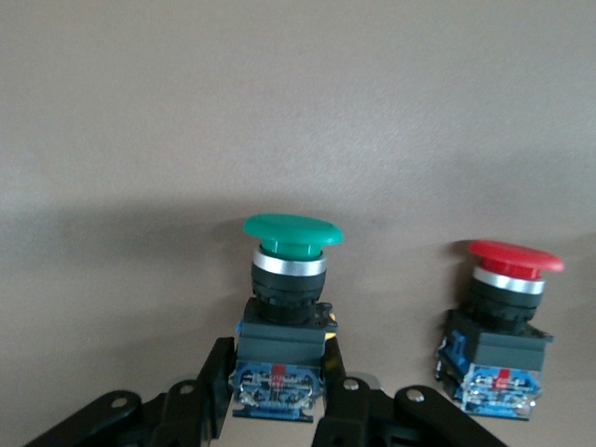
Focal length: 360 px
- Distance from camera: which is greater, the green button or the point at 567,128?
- the point at 567,128
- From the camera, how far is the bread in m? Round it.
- no bread visible
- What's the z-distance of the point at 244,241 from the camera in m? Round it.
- 0.17 meters
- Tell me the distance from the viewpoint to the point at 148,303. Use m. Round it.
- 0.17 meters
